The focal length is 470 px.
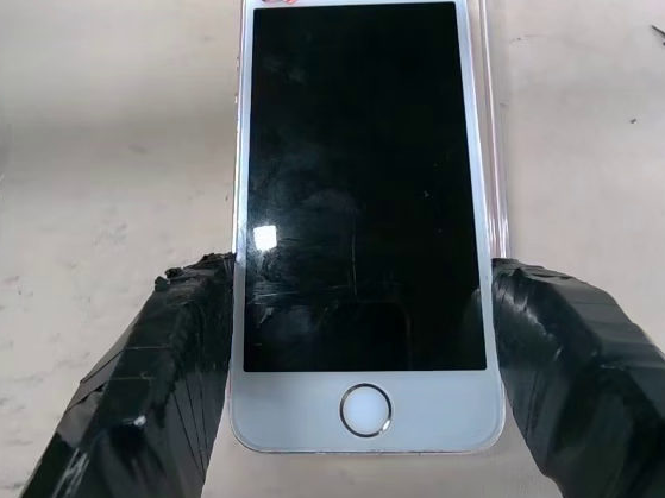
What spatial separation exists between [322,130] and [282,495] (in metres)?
0.08

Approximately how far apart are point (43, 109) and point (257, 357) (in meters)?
0.09

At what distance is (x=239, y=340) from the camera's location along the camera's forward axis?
0.10 metres

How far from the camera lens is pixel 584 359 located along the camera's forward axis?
0.07 m

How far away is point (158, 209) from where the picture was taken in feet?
0.38

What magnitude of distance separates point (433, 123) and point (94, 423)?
8.9 centimetres

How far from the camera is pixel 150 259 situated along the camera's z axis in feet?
0.38

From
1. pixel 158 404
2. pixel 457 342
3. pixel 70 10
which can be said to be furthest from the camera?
pixel 70 10

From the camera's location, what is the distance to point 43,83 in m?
0.12

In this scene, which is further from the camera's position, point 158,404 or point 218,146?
point 218,146

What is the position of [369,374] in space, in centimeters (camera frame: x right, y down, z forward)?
(0.7, 2.5, 9.6)

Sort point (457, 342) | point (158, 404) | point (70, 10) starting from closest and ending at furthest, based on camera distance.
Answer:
point (158, 404), point (457, 342), point (70, 10)

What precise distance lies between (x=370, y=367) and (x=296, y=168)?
0.152ft

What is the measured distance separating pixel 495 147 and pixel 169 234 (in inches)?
3.37

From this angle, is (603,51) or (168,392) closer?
(168,392)

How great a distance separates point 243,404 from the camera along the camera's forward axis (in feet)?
0.31

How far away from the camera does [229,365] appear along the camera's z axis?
0.10 metres

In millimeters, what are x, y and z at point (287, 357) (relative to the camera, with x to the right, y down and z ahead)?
(-9, 22, 97)

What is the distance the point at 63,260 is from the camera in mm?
114

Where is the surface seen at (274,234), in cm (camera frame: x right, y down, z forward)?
(-1.3, -0.3, 10.3)

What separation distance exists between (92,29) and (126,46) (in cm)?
1.2

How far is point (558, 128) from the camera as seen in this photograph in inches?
4.85
